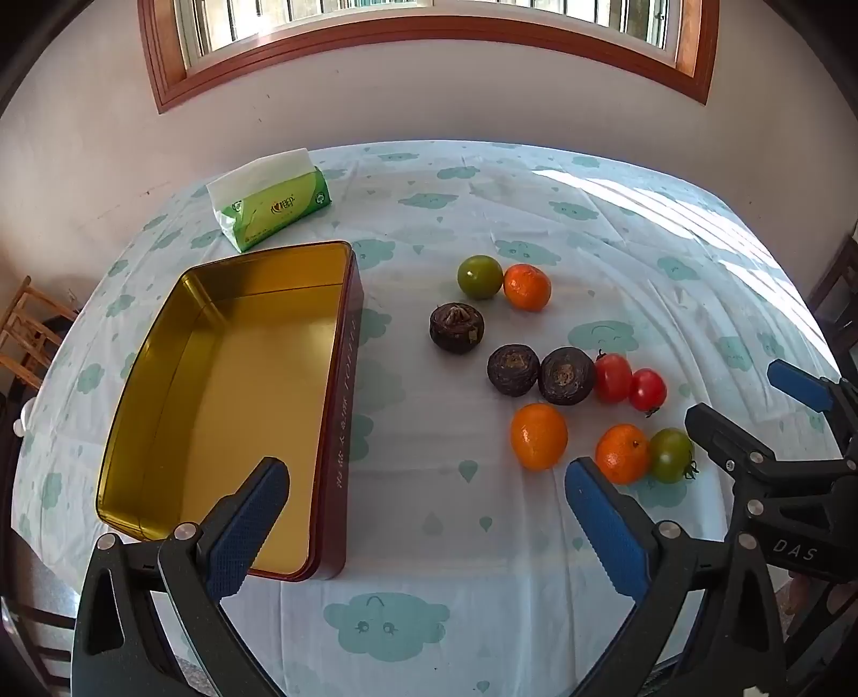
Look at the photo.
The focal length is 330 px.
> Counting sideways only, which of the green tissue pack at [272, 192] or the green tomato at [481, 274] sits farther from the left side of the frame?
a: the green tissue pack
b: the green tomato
b: the green tomato
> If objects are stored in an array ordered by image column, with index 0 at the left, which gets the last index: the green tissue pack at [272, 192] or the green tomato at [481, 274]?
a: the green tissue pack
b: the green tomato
b: the green tomato
